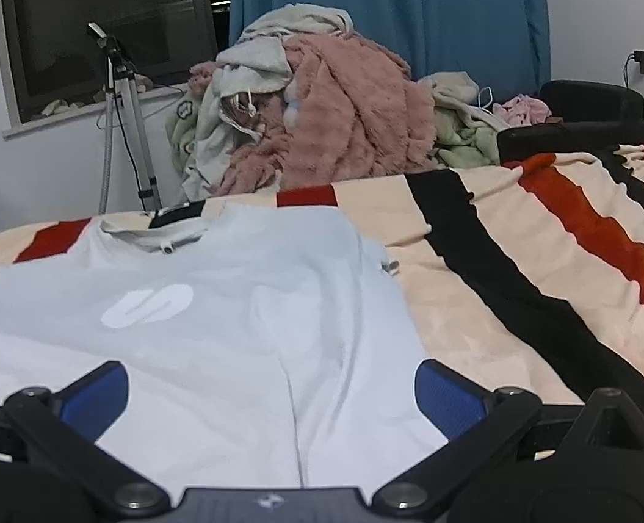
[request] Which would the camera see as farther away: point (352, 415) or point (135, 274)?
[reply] point (135, 274)
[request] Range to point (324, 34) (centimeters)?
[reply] 124.5
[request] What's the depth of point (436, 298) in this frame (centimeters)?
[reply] 45.0
